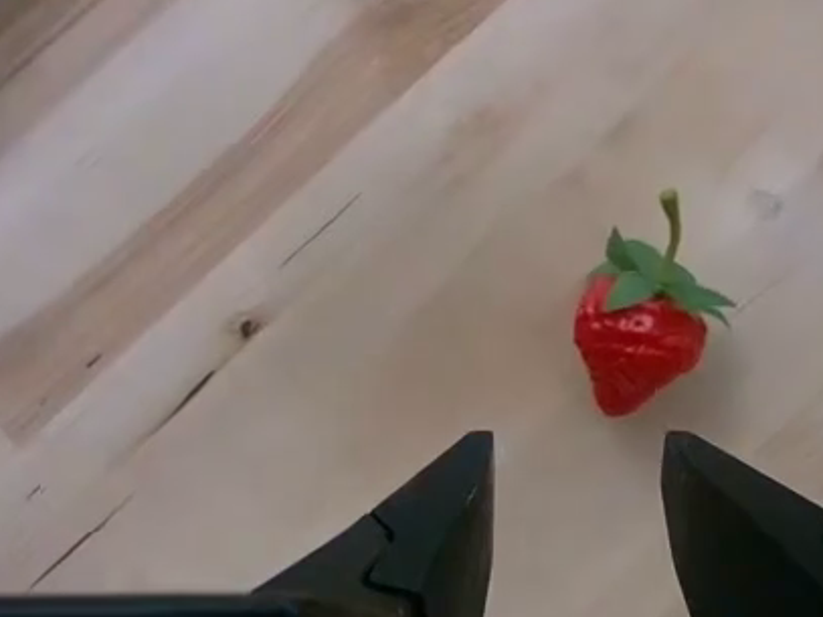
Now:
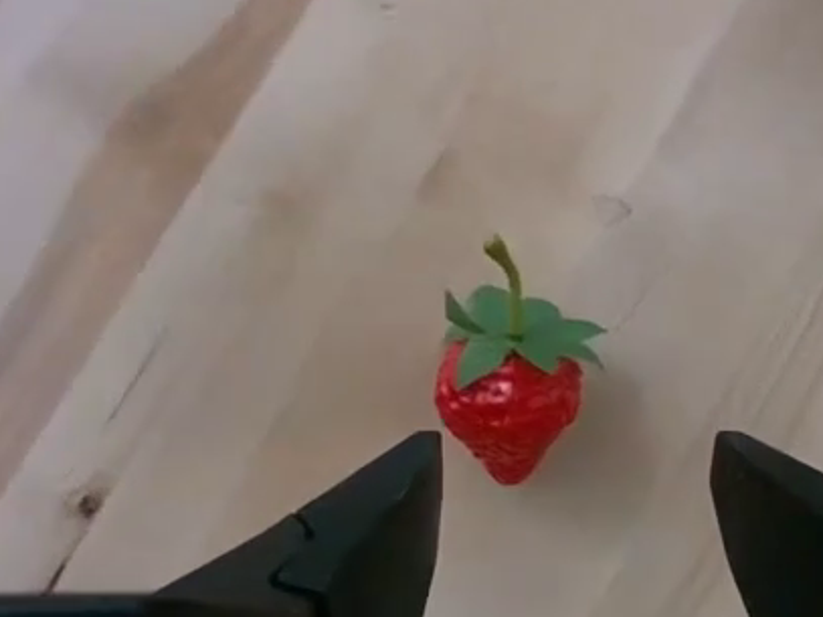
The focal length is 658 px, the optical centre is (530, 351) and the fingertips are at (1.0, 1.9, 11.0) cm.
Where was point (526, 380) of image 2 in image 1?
[666, 320]
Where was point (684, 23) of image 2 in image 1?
out of view
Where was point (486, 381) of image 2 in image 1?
[631, 311]
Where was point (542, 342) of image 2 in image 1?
[683, 296]
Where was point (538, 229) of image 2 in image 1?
[697, 204]
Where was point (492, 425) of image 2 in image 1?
[625, 351]
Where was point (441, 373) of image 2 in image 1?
[588, 297]
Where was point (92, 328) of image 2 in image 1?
[294, 181]
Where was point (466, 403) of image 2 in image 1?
[607, 326]
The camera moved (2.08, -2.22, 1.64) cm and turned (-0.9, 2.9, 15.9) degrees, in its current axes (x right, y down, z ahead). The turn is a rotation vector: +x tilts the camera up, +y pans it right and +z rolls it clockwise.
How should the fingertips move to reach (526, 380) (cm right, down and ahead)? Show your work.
Same point in image 1: (666, 320)
Lens distortion: small
Without the rotation = (666, 320) rotated by (0.9, -2.9, -15.9) degrees = (617, 279)
Shift in y = 279 - 380 = -101 px
Pixels from centre = 279 - 351 = -72 px
Depth = (focal length × move down - pixels from centre × move ahead) / shift = (658 × (-2.22) - (-72) × 1.64) / (-101) = (-1460.76 - (-118.08)) / (-101) = -1342.68 / (-101) = 13.3 cm
Right of the camera = (x - centre x) × depth / focal length = (526 - 530) × 13.3 / 658 = -0.1 cm
Down from the camera = (y - centre y) × depth / focal length = (380 - 351) × 13.3 / 658 = 0.6 cm
Offset = (right, down, depth) - fingertips = (-0.1, 0.6, 13.3) - (1.0, 1.9, 11.0) = (-1.1, -1.3, 2.3) cm
Would the fingertips close on that exact spot? no
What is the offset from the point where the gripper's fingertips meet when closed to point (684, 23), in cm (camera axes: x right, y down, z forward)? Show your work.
Same point in image 1: out of view, so can't triangulate
Depth by eye ≈ 16.3 cm
Right of the camera = (x - centre x) × depth / focal length = (684 - 530) × 16.3 / 658 = 3.8 cm
Down from the camera = (y - centre y) × depth / focal length = (23 - 351) × 16.3 / 658 = -8.1 cm
Offset = (right, down, depth) - fingertips = (3.8, -8.1, 16.3) - (1.0, 1.9, 11.0) = (2.8, -10.0, 5.3) cm
Would the fingertips close on that exact spot? no
